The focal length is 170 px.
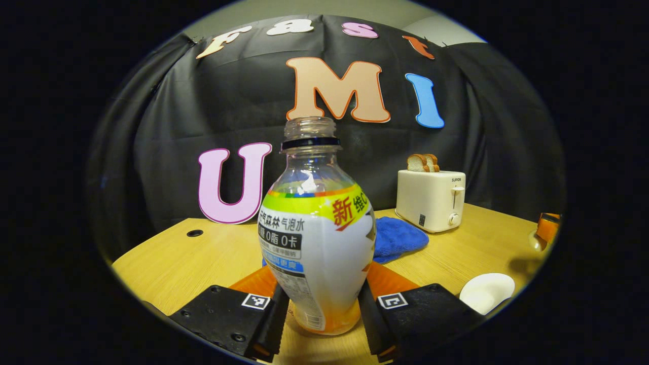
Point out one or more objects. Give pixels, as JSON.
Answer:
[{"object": "water bottle", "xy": [317, 238]}]

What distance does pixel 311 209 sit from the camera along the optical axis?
7.0 centimetres

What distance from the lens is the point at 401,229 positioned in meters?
0.314

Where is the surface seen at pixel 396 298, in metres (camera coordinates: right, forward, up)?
(0.038, 0.061, -0.070)

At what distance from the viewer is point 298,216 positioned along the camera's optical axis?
0.228ft

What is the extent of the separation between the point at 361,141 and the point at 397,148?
0.523ft

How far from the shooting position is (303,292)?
0.248 feet

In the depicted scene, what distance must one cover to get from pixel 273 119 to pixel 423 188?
55.6 cm

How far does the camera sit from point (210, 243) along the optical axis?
1.007 ft

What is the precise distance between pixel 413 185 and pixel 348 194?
45.9 cm

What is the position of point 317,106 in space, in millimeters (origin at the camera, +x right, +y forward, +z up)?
(-33, 516, 317)

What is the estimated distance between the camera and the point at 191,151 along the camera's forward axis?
469mm

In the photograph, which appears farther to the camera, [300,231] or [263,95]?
[263,95]

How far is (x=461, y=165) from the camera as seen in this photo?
623 millimetres

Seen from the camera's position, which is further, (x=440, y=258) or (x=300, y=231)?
(x=440, y=258)

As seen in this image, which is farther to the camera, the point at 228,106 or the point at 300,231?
the point at 228,106

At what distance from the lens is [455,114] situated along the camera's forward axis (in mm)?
564

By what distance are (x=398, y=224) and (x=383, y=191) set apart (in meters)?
0.303
